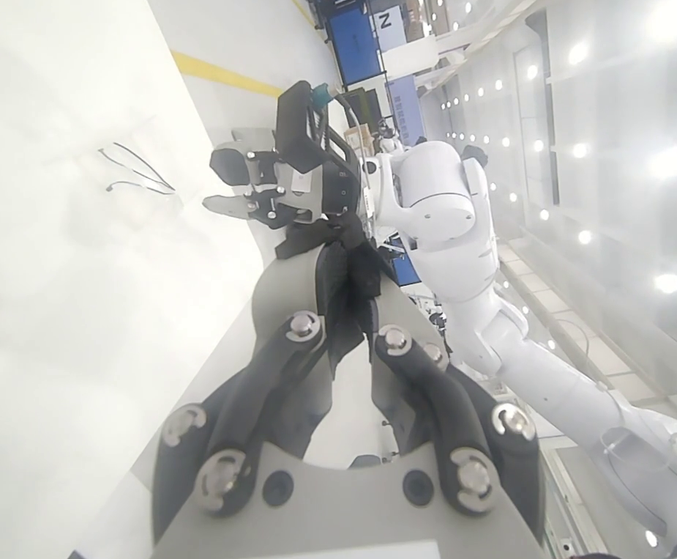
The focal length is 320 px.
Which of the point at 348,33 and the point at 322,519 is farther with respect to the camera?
the point at 348,33

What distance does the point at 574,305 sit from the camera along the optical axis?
6082mm

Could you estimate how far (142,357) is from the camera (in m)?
0.347

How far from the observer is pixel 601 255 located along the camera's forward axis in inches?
206.57

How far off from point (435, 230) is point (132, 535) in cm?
75.4

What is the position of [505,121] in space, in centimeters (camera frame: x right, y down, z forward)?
(346.1, -327.0, 627.8)

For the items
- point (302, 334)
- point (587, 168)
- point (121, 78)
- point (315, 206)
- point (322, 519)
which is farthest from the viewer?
point (587, 168)

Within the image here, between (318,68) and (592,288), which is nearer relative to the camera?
(318,68)

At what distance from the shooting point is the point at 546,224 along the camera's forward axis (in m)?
6.244

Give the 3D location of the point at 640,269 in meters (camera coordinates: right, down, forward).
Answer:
(4.600, -0.160, 4.674)

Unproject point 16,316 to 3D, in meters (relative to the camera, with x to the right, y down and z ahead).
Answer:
(-0.231, 0.025, 0.255)

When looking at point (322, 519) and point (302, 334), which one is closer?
point (322, 519)

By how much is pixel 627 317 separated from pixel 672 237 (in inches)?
63.23

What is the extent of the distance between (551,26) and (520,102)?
1.297 m

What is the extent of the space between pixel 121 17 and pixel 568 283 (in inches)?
292.50

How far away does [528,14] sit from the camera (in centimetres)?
523.8

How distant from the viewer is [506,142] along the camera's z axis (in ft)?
20.981

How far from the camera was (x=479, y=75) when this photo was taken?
6.157 m

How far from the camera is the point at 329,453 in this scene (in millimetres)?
2458

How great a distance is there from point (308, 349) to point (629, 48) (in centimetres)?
620.9

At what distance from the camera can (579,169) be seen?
513.5 centimetres

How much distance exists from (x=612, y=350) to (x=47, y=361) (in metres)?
7.405

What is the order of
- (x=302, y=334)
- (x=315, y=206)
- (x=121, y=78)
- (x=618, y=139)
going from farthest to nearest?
(x=618, y=139)
(x=121, y=78)
(x=315, y=206)
(x=302, y=334)
